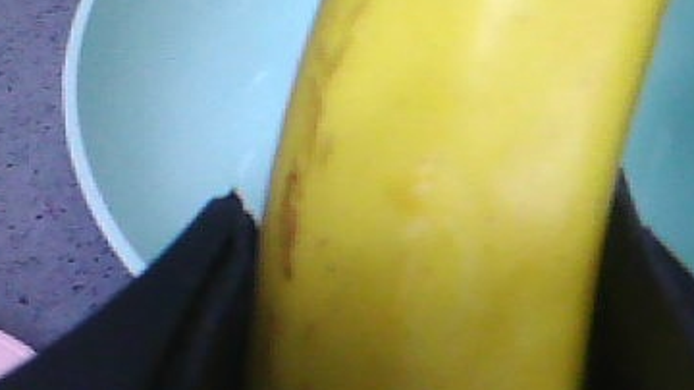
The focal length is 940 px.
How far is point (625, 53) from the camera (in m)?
0.10
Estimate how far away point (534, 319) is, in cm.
9.8
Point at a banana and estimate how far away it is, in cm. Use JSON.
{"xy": [482, 39], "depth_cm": 9.7}
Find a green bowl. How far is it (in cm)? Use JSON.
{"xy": [195, 10], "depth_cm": 30.9}
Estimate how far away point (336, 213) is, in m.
0.10
